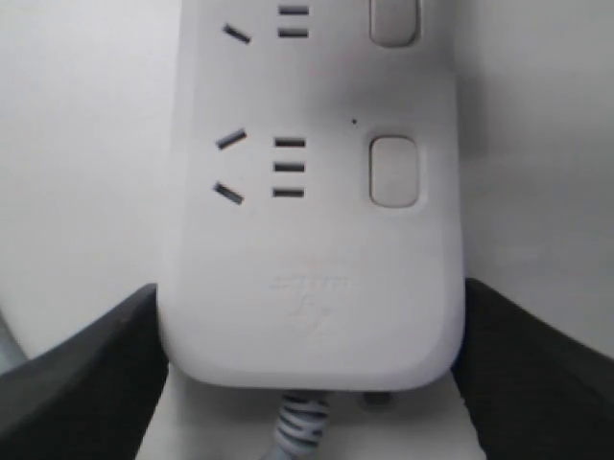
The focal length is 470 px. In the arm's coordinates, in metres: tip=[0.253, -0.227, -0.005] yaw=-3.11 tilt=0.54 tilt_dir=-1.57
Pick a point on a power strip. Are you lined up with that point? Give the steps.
Power strip: pixel (312, 275)
Going straight down, the gripper lands at: (311, 334)
Offset right in the image: about -0.001 m
Offset up in the image: about 0.014 m
Image right, in the arm's axes = (cos(yaw), sin(yaw)) = (cos(-3.11), sin(-3.11)) = (-1.000, -0.032)
Image up, in the arm's axes = (-sin(yaw), cos(yaw)) = (0.032, -1.000)
Move = offset right * image right + offset up * image up = -0.001 * (-1.000, -0.032) + 0.014 * (0.032, -1.000) = (0.001, -0.014) m
Target = tip + move = (0.253, -0.227) + (0.001, -0.014) = (0.254, -0.241) m
Distance to move = sqrt(0.001^2 + (-0.014)^2) = 0.014 m
Lined up (within 0.02 m)? 0.014 < 0.02, so yes
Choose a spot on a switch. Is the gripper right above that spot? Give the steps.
Switch: pixel (395, 176)
Going straight down, the gripper lands at: (311, 334)
Offset right in the image: about 0.019 m
Offset up in the image: about 0.036 m
Image right, in the arm's axes = (cos(yaw), sin(yaw)) = (cos(-3.11), sin(-3.11)) = (-1.000, -0.032)
Image up, in the arm's axes = (-sin(yaw), cos(yaw)) = (0.032, -1.000)
Move = offset right * image right + offset up * image up = 0.019 * (-1.000, -0.032) + 0.036 * (0.032, -1.000) = (-0.018, -0.037) m
Target = tip + move = (0.253, -0.227) + (-0.018, -0.037) = (0.235, -0.264) m
Distance to move = sqrt((-0.018)^2 + (-0.037)^2) = 0.041 m
Lined up (within 0.02 m)? 0.041 >= 0.02, so no
